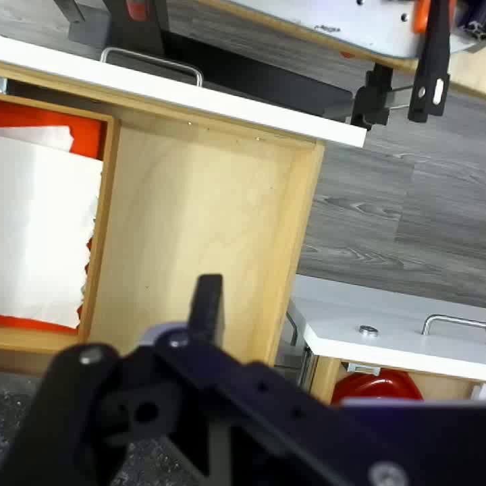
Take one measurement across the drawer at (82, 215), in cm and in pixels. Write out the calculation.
Real size ≈ 32.2 cm
Opposite edges: (44, 366), (120, 68)
Size in pixels = √((120 - 44)² + (366 - 68)²) = 308 px
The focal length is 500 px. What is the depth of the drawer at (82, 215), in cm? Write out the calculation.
Depth = focal length · real size / size in pixels = 500 · 32.2 / 308 = 52.3 cm
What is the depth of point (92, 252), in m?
0.538
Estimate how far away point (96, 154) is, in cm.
53.8
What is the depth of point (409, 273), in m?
1.449
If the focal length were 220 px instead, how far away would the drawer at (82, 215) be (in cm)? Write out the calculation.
Depth = focal length · real size / size in pixels = 220 · 32.2 / 308 = 23.0 cm
